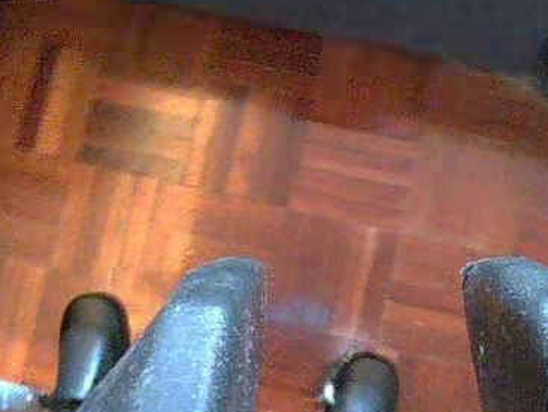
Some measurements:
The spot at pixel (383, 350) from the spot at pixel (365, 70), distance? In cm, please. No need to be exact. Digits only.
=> 32
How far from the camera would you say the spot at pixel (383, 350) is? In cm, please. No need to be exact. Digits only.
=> 65
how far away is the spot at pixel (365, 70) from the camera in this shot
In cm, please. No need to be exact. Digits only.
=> 68
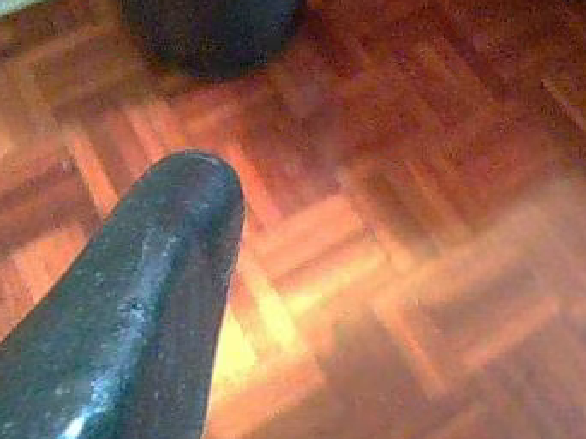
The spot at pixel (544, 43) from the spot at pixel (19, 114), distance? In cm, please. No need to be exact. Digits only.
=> 68
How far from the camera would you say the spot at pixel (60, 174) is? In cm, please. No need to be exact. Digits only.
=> 86
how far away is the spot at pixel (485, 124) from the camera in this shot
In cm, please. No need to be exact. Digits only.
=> 83
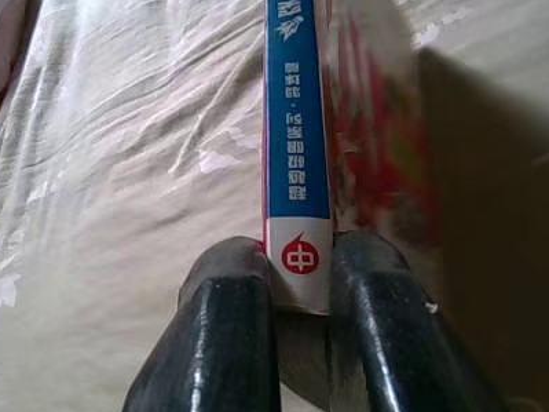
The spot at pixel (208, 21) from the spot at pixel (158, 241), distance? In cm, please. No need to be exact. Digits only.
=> 19
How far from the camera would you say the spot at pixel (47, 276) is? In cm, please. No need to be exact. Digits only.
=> 45
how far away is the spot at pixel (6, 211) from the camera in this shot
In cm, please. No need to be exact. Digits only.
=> 55
